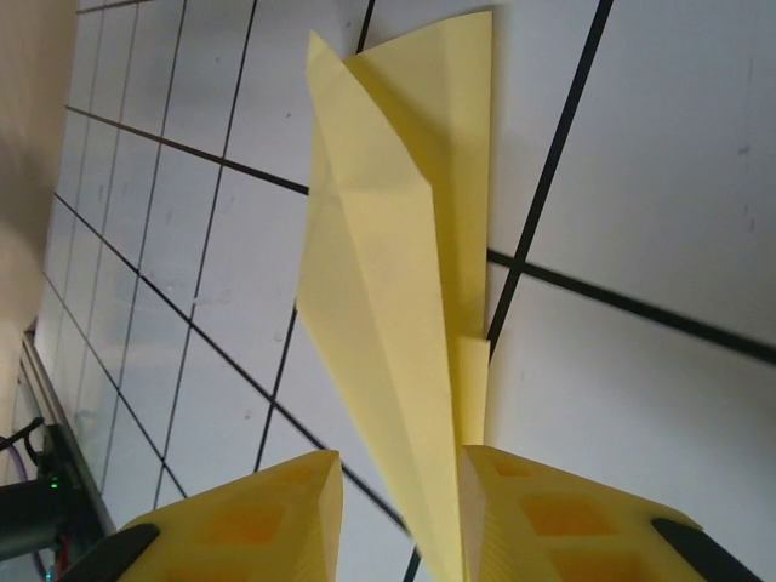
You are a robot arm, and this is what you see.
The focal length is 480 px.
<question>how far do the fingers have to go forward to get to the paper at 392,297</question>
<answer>7.8 cm.</answer>
